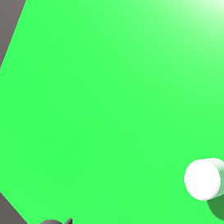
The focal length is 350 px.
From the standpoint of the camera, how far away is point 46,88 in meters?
0.366

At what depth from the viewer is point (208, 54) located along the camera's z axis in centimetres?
24.8

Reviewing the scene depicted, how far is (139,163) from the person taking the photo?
0.283 meters

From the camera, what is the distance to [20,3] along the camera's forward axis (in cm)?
40.8

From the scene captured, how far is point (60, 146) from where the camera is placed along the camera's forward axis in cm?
34.6

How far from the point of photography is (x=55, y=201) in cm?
34.5

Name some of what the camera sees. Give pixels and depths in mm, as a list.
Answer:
- cylinder (207, 178): 219 mm
